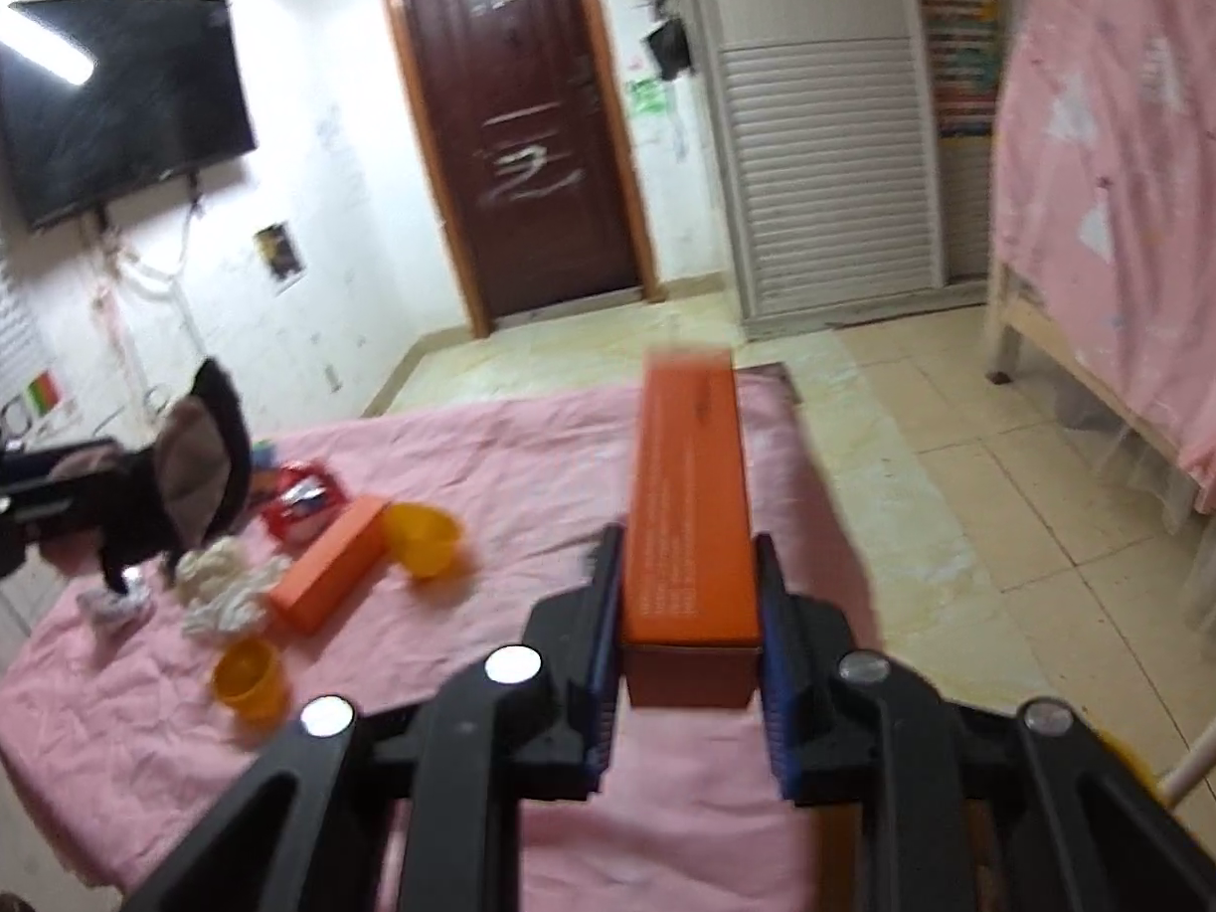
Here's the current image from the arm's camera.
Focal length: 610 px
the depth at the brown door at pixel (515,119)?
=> 238.6 cm
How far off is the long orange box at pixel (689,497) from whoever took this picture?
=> 11.6 cm
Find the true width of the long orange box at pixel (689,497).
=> 2.3 cm
